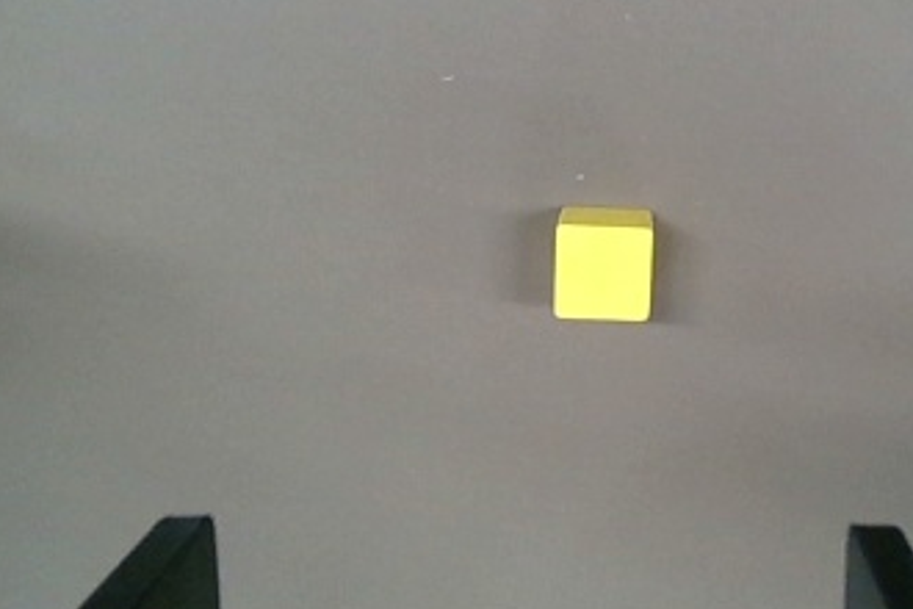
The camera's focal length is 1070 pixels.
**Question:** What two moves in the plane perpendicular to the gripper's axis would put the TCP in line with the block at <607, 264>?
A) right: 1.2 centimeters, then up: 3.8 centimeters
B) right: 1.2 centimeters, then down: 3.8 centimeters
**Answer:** B

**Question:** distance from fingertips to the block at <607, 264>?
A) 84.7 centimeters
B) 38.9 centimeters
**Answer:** B

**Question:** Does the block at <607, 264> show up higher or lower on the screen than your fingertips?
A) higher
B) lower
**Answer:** A

